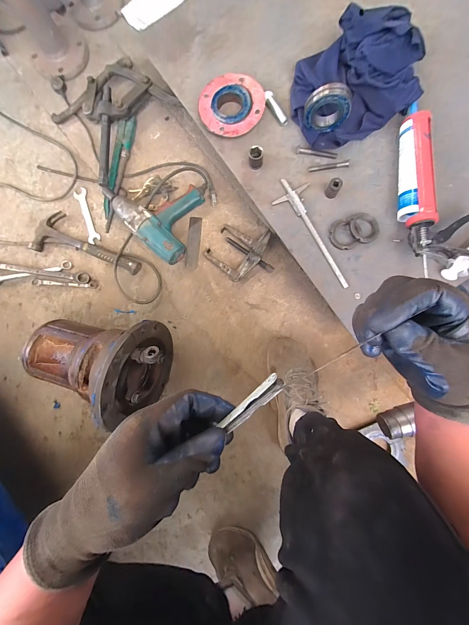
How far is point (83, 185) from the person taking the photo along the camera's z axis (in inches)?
27.81

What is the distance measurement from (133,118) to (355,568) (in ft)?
3.25

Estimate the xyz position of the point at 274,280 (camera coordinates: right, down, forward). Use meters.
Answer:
(0.113, -0.091, 0.665)

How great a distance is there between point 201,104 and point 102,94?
0.35m

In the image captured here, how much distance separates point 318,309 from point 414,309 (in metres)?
0.48

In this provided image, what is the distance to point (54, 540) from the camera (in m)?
0.17

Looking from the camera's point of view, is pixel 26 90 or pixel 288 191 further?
pixel 26 90

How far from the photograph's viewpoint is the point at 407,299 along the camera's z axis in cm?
18.0

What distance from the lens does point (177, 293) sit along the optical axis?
675mm

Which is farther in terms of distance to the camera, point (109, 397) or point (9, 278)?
point (9, 278)

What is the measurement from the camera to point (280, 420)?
0.58 metres

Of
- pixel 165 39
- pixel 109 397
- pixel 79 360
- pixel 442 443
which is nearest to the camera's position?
pixel 442 443

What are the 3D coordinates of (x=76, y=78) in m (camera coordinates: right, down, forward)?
(-0.481, -0.713, 0.724)

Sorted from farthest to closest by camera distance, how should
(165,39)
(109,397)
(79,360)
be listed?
(165,39) → (79,360) → (109,397)

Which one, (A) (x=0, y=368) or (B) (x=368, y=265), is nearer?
(B) (x=368, y=265)

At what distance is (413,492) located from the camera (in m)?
0.20

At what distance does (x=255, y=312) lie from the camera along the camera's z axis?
2.162 ft

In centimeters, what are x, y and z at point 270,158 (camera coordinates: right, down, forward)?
(8.8, -37.3, 57.6)

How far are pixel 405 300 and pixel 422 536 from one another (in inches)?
6.41

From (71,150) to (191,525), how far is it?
1124mm

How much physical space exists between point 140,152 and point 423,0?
80.5 cm

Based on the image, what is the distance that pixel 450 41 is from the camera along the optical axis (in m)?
0.55

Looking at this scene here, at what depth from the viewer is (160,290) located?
67.6 cm
